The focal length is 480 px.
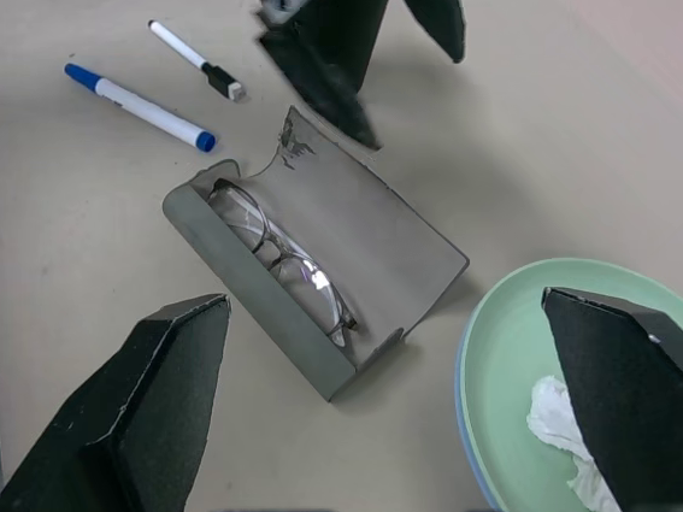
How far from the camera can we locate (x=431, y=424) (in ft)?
0.841

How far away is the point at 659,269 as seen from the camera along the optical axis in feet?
1.136

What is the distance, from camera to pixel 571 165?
388mm

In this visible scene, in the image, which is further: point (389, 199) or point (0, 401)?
point (389, 199)

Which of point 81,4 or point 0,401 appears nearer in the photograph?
point 0,401

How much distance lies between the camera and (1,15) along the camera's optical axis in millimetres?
387

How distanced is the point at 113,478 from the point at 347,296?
22.1 cm

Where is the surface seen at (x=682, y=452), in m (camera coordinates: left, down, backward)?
(-0.047, 0.027, -0.065)

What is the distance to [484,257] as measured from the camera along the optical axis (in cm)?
32.3

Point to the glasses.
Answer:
[284,258]

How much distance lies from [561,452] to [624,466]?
0.206 metres

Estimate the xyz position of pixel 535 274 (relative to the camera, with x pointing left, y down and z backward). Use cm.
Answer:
(-12.2, 1.1, -29.9)

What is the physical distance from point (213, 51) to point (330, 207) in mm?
185

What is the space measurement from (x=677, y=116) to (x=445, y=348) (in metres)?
0.357

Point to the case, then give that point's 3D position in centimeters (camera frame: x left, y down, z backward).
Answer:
(313, 277), at (1.6, 1.3, -27.9)

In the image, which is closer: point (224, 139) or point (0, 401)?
point (0, 401)

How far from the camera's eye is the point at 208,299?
0.326 ft

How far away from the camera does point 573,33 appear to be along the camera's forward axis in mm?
493

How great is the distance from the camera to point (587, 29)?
19.71 inches
